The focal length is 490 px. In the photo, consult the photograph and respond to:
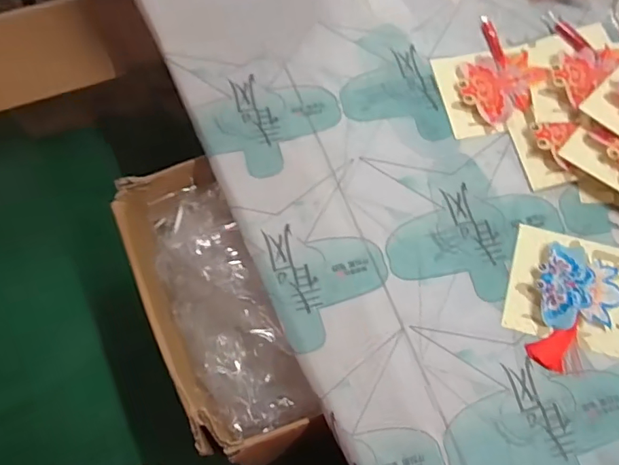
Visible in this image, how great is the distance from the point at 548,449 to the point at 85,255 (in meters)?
1.417

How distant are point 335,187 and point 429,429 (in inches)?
15.67

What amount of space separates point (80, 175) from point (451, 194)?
125.5 cm

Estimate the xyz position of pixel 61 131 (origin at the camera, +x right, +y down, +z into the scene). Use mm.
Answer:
(-735, -298, 1631)

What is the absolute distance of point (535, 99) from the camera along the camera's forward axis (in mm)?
814

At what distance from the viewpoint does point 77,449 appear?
1.418m

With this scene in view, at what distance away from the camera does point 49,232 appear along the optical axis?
1592 millimetres

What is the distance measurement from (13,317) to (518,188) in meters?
1.439

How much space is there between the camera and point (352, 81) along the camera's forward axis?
2.915 ft

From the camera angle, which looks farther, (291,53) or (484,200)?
(291,53)

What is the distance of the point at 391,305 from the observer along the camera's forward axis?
718mm

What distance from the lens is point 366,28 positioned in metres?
0.946

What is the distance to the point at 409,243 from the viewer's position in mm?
755

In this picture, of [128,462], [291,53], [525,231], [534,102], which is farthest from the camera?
[128,462]

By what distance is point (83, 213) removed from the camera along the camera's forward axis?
161.7cm

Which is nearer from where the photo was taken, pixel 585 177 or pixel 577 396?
pixel 577 396

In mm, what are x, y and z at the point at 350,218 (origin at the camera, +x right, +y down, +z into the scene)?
(69, -21, 781)

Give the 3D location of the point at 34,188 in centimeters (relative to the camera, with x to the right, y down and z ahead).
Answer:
(-79.8, -12.2, 158.9)

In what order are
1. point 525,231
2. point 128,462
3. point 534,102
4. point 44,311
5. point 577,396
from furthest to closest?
point 44,311
point 128,462
point 534,102
point 525,231
point 577,396

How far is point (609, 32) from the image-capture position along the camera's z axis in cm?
84.9

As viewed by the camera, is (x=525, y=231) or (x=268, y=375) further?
(x=268, y=375)

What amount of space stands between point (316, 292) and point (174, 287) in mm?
343

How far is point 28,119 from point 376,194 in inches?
48.97
